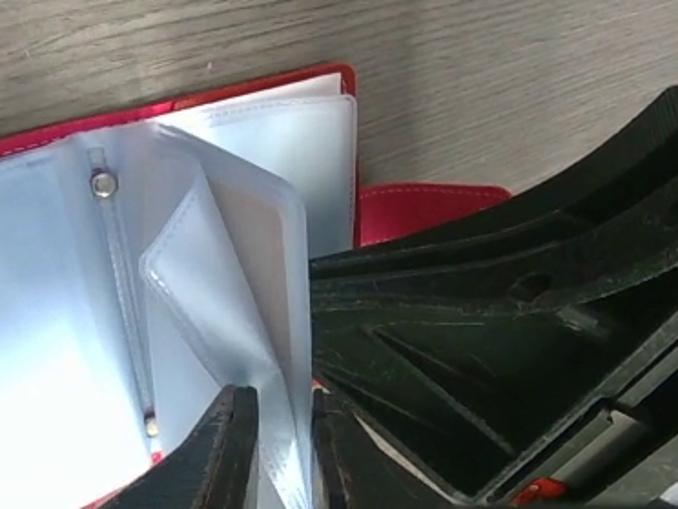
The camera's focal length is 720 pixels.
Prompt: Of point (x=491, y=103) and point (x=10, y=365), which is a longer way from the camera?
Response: Point (x=491, y=103) is further.

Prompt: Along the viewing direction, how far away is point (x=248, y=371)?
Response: That's 14.9 centimeters.

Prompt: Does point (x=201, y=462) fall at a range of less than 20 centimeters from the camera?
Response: Yes.

